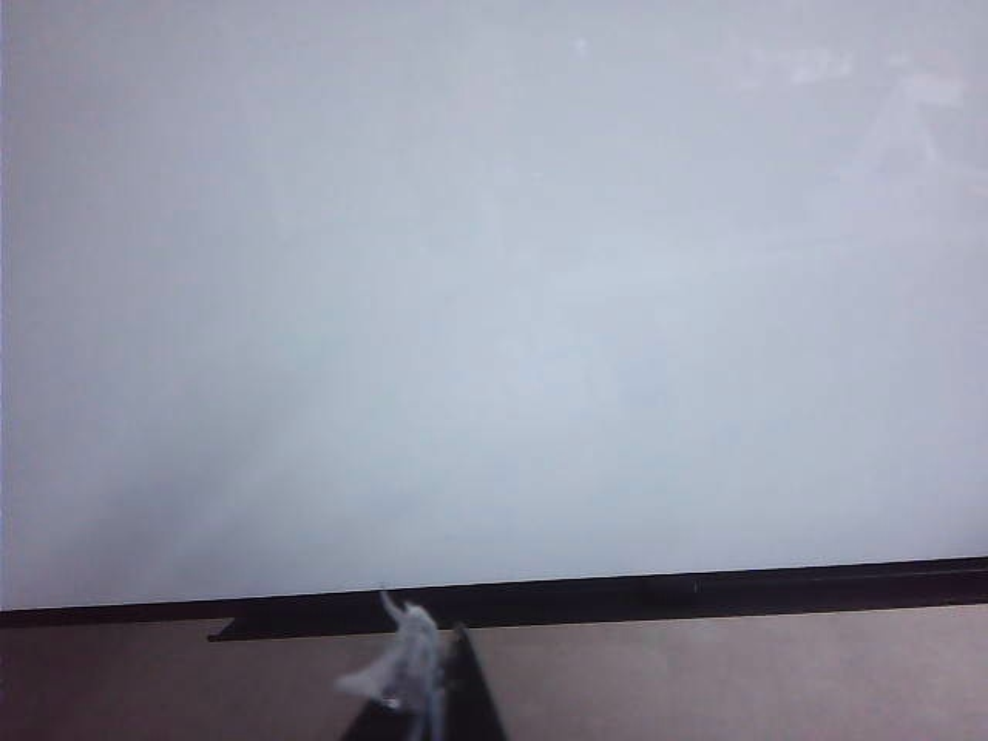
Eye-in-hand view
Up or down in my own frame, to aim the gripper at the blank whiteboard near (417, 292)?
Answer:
down
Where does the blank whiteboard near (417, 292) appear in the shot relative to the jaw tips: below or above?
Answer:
above
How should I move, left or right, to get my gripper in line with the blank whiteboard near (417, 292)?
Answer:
left
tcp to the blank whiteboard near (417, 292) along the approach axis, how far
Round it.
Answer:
around 0.32 m
